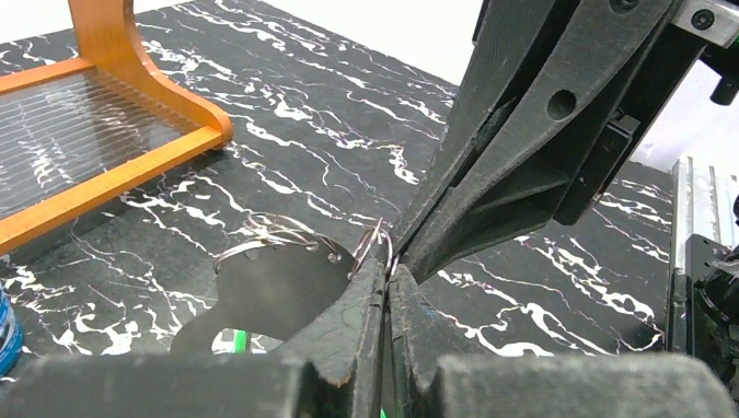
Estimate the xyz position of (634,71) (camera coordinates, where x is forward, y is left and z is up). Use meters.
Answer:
(0.140, -0.081, 0.042)

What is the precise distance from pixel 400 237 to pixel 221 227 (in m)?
0.25

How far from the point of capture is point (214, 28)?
0.65 m

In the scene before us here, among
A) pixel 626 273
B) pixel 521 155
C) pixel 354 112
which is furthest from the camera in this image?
pixel 354 112

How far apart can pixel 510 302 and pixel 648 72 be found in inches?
9.61

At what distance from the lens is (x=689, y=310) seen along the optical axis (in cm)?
39.0

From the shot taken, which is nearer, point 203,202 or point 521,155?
point 521,155

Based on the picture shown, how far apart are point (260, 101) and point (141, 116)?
0.405 feet

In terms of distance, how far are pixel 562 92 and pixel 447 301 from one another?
0.24 m

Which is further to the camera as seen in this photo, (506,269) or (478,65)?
(506,269)

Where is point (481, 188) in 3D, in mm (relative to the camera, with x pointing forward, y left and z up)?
(148, -35, 6)

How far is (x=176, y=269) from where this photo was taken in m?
0.33

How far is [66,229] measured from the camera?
34.4 centimetres

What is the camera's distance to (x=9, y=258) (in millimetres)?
317

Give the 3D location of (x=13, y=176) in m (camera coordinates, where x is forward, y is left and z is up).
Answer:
(0.367, 0.267, 0.024)

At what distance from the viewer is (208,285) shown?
0.33 metres

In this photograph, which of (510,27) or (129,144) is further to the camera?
(129,144)

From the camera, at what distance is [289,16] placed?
72.8 centimetres

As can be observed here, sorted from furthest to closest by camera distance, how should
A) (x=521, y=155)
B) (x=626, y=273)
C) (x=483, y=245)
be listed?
(x=626, y=273) → (x=483, y=245) → (x=521, y=155)

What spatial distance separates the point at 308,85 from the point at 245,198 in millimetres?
223

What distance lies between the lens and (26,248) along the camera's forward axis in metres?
0.33

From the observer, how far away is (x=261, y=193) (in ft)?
1.35

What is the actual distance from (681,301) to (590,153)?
12.70 inches
